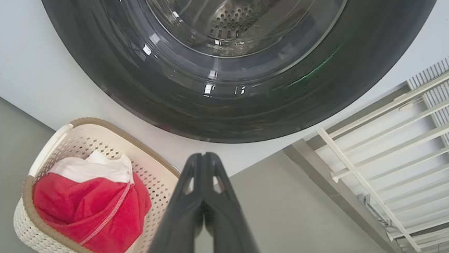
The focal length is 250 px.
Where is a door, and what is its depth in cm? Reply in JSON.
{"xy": [103, 51], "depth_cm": 36.1}
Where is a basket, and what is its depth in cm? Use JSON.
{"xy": [47, 244], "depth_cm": 31.6}
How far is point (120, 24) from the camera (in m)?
0.354
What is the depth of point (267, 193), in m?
1.072
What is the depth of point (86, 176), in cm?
40.7
